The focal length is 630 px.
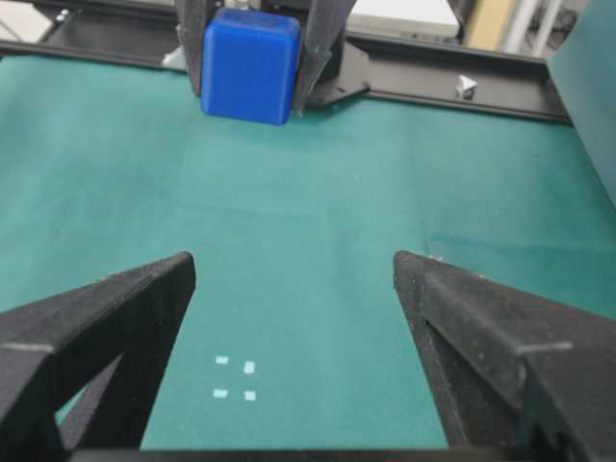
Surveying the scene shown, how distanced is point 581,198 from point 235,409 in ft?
1.478

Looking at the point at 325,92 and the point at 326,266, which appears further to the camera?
the point at 325,92

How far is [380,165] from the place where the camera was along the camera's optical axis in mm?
651

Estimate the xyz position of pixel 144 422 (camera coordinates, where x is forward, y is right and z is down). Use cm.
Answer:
(12.4, -3.2, 3.6)

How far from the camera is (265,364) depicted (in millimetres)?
446

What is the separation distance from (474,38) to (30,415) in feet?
6.165

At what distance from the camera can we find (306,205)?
1.918ft

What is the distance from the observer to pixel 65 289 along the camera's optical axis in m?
0.467

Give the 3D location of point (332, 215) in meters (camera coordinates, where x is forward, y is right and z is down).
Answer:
(0.580, 0.026, -0.024)

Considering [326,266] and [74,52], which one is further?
[74,52]

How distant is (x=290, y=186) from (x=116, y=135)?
7.07 inches

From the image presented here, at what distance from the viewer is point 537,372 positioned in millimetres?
82

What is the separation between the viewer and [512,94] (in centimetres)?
79.6

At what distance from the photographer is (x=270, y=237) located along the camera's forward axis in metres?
0.545

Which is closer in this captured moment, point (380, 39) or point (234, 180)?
point (234, 180)

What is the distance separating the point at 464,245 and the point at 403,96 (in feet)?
0.791

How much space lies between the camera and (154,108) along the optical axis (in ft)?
2.178

